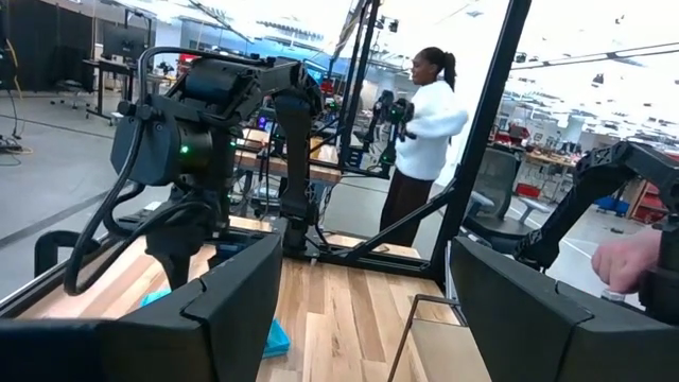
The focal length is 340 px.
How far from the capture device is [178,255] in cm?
37.1

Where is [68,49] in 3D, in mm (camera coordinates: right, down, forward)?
(-3910, -2068, 4863)

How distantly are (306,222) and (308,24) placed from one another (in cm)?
457.9

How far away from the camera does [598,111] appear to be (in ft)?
14.907

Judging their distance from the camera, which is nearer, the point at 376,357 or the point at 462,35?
the point at 376,357

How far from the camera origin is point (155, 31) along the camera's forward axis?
4.850 metres

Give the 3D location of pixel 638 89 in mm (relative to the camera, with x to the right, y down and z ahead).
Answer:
(3763, -1322, 4313)

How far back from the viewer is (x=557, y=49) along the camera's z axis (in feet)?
14.546

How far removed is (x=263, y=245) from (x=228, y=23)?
5.480 meters

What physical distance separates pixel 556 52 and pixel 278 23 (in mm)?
3738

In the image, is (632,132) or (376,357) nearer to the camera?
(376,357)

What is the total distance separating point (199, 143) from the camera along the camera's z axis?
335 millimetres

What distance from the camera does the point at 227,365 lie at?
67 millimetres

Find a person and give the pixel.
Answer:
(424,117)

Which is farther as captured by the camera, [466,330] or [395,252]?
[395,252]

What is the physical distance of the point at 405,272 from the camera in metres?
0.867

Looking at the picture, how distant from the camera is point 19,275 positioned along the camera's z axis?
180.2 cm

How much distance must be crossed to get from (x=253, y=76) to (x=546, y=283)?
351 millimetres
